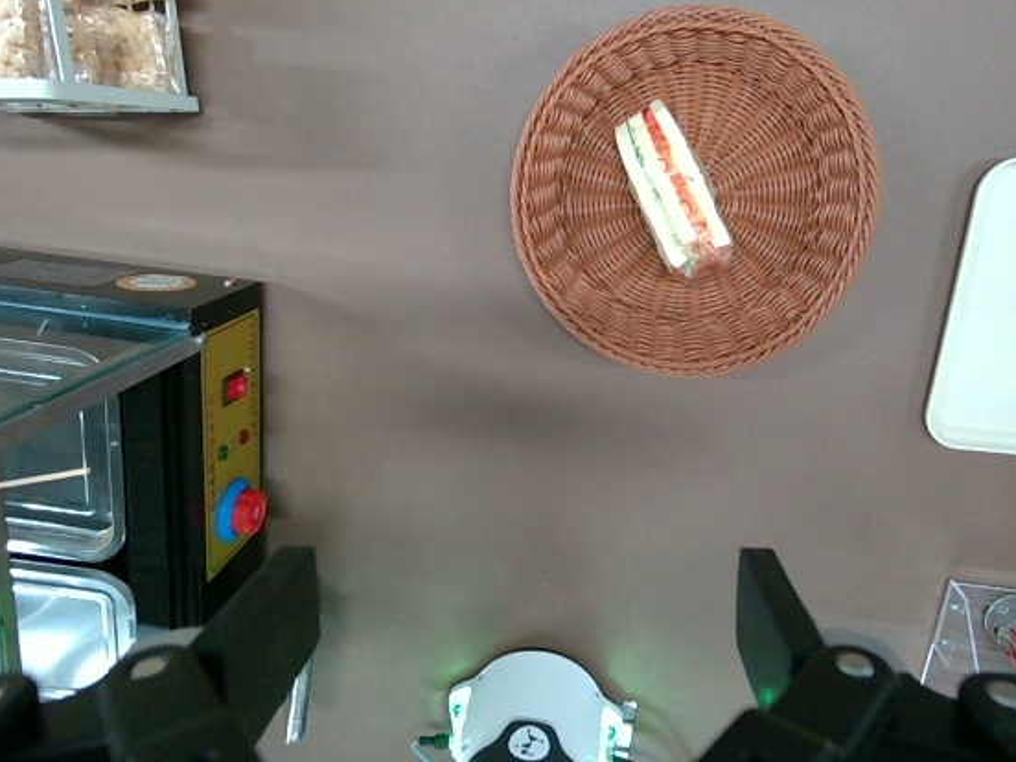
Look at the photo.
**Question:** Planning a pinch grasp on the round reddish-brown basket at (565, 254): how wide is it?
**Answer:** 29.2 centimetres.

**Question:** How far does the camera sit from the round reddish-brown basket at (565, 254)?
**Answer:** 62.6 centimetres.

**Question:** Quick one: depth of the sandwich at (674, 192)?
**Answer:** 52.8 centimetres.

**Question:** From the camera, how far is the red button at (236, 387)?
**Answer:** 63.1 centimetres.

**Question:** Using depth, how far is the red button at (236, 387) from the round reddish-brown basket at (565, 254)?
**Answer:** 31.5 centimetres.

